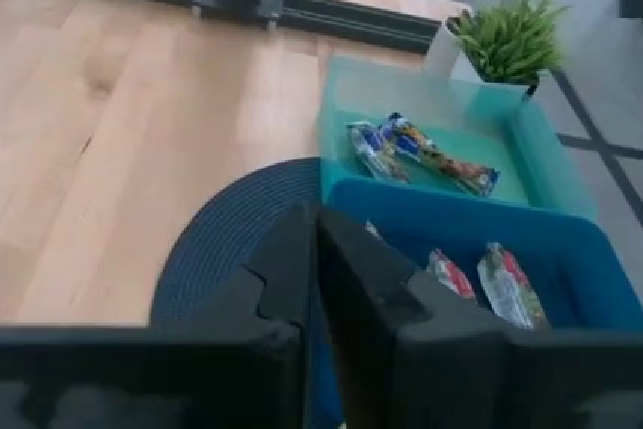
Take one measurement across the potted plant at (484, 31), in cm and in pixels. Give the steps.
Actual size: about 14.7 cm
Endpoints: (444, 23), (558, 48)
Size in pixels = sqrt((558 - 444)^2 + (48 - 23)^2) = 117 px
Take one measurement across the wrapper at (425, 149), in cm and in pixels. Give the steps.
Actual size: about 13.7 cm
Endpoints: (382, 124), (492, 188)
Size in pixels = sqrt((492 - 382)^2 + (188 - 124)^2) = 127 px
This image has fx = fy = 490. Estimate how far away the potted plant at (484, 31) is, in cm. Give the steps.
Distance from the camera = focal length * actual size / size in pixels = 490 * 14.7 / 117 = 61.6 cm
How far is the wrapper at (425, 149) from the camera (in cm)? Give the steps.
Distance from the camera = focal length * actual size / size in pixels = 490 * 13.7 / 127 = 52.9 cm
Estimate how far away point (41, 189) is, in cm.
44.8
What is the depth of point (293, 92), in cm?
62.3
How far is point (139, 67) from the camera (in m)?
0.600
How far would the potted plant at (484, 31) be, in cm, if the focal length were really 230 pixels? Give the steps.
Distance from the camera = focal length * actual size / size in pixels = 230 * 14.7 / 117 = 28.9 cm
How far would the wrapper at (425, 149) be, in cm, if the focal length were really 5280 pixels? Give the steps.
Distance from the camera = focal length * actual size / size in pixels = 5280 * 13.7 / 127 = 569.6 cm
